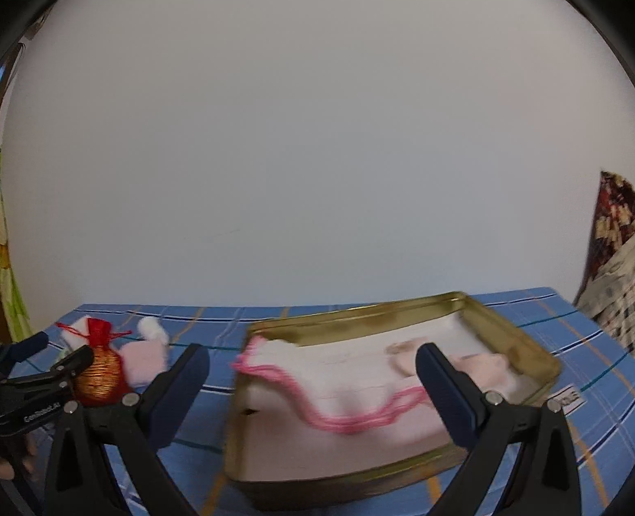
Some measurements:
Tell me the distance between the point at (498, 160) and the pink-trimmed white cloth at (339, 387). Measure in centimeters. approx 42.5 centimeters
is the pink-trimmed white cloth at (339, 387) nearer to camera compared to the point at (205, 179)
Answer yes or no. Yes.
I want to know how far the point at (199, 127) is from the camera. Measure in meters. About 0.344 meters from the camera.
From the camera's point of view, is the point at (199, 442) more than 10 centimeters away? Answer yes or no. Yes.
